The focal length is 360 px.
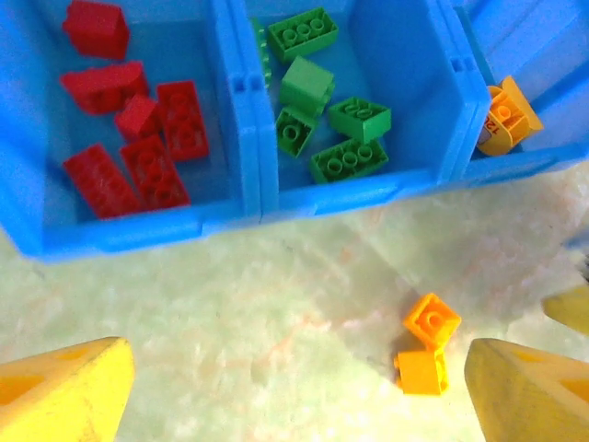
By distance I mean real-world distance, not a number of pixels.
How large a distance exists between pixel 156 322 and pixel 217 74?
194mm

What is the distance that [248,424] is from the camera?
0.872ft

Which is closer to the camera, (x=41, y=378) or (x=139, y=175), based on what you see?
(x=41, y=378)

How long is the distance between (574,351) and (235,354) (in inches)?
11.99

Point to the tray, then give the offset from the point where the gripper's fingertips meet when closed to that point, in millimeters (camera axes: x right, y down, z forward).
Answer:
(138,230), offset (-103, -23, 141)

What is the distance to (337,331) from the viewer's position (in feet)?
0.972

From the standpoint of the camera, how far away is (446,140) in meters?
0.265

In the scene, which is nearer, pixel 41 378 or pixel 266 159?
pixel 41 378

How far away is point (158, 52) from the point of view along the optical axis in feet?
1.105

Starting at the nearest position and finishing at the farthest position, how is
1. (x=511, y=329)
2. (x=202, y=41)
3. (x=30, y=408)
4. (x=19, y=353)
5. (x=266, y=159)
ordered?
(x=30, y=408) < (x=266, y=159) < (x=19, y=353) < (x=511, y=329) < (x=202, y=41)

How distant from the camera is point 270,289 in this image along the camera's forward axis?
297 millimetres

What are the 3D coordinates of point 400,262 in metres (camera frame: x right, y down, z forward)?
(0.095, 0.038, 0.322)

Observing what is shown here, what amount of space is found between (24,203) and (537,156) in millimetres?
388

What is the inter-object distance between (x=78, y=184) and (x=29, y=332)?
11.3cm

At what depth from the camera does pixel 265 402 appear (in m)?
0.272

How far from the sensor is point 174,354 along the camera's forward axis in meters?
0.271

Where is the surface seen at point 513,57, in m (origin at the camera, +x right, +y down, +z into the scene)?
(0.225, -0.168, 0.369)

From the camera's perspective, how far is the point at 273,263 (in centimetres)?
30.3
